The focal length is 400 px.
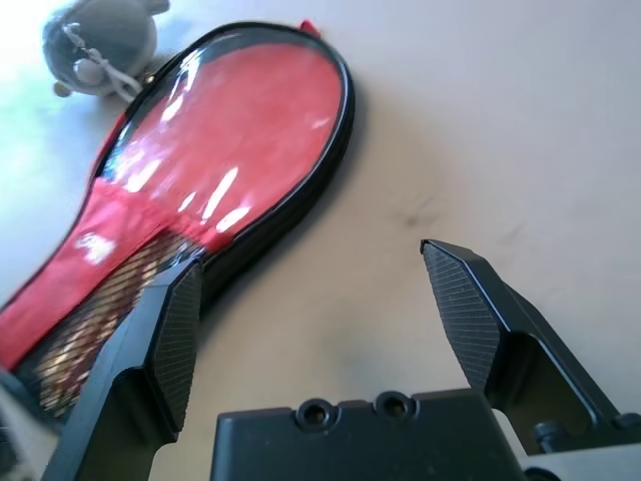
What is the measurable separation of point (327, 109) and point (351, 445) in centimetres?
21.4

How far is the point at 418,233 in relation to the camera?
21.1cm

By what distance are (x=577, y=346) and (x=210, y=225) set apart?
7.46 inches

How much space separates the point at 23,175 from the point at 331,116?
0.845 ft

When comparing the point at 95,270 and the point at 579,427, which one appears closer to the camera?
the point at 579,427

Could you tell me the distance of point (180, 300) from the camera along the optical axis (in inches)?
4.20

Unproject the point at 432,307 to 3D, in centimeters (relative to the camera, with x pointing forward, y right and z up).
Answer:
(19.8, 5.9, -3.4)

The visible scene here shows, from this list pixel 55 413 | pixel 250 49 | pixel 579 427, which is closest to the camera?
pixel 579 427

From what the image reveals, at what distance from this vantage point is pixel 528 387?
0.278 feet

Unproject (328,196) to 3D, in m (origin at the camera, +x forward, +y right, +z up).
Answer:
(0.236, 0.008, 0.025)

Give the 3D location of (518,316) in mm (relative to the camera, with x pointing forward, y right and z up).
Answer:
(86, 45, -17)

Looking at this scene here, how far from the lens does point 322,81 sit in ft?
0.831

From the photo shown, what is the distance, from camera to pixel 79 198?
28.7cm

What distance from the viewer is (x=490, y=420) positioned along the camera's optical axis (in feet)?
0.200

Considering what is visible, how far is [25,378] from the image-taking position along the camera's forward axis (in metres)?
0.220

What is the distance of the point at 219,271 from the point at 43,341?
11.2 cm

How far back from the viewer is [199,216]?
0.762 feet

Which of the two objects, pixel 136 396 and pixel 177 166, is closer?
pixel 136 396

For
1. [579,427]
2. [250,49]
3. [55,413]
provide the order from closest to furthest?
[579,427] < [55,413] < [250,49]

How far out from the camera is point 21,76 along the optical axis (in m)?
0.377

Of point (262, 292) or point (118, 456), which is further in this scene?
point (262, 292)

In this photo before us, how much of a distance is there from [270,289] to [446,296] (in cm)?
12.4

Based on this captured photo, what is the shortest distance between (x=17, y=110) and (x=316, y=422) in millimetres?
423
